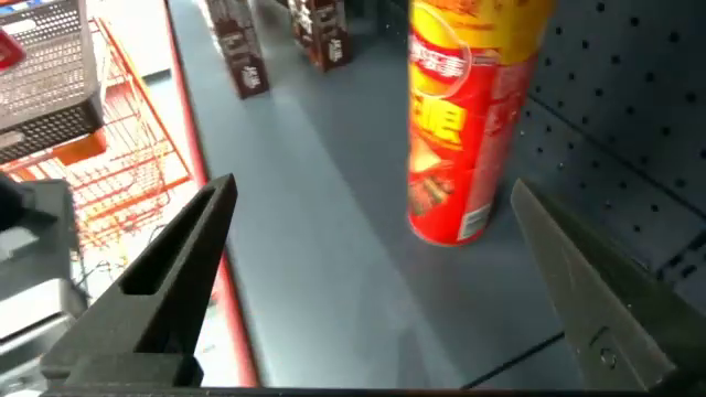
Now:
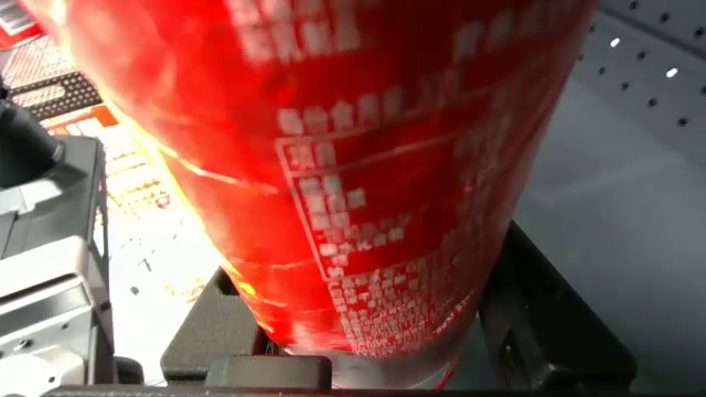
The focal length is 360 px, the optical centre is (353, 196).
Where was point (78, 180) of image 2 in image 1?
[50, 225]
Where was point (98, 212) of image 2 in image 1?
[72, 252]
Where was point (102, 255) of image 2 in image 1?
[83, 291]
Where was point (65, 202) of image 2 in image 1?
[41, 248]
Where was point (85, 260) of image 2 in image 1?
[68, 297]
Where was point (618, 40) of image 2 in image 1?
hidden
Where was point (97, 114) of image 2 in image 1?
[61, 152]
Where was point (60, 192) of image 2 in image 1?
[34, 238]
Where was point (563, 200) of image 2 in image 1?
hidden
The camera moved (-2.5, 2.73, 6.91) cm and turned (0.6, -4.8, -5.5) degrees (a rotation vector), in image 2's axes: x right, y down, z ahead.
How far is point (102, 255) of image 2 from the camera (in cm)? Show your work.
Match in image 1: (83, 291)
Lens distortion: small
Without the rotation = (83, 291) rotated by (-0.6, 4.8, 5.5) degrees = (119, 266)
Disparity in x = 119 - 102 = 17 px
Pixels from centre = 119 - 353 = -234 px
Depth = (focal length * move right - pixels from centre * move ahead) / disparity = (360 * (-2.5) - (-234) * 6.91) / 17 = (-900 - (-1616.94)) / 17 = 716.94 / 17 = 42.2 cm
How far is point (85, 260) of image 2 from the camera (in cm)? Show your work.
Match in image 1: (68, 297)
Lens distortion: small
Without the rotation = (68, 297) rotated by (-0.6, 4.8, 5.5) degrees = (106, 270)
Disparity in x = 106 - 85 = 21 px
Pixels from centre = 106 - 353 = -247 px
Depth = (focal length * move right - pixels from centre * move ahead) / disparity = (360 * (-2.5) - (-247) * 6.91) / 21 = (-900 - (-1706.77)) / 21 = 806.77 / 21 = 38.4 cm
